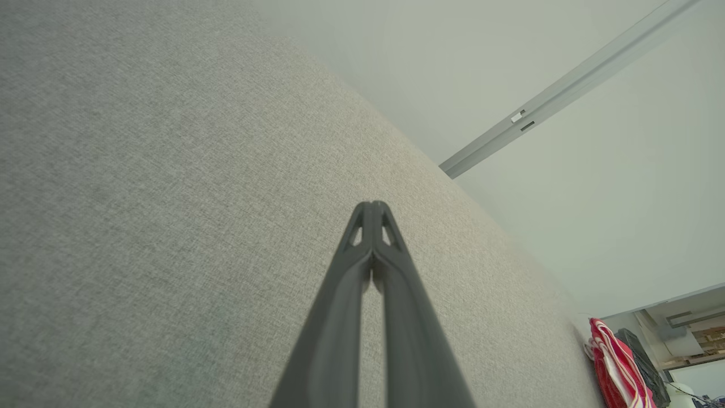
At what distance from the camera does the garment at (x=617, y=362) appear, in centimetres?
Depth: 40cm.

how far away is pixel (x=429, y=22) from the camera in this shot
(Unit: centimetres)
Its depth is about 58cm.

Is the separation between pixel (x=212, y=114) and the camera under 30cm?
yes

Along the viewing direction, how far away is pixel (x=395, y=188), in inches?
It's 12in away.

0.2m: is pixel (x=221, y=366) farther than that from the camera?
no

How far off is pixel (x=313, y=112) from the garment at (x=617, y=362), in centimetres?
Around 58cm.

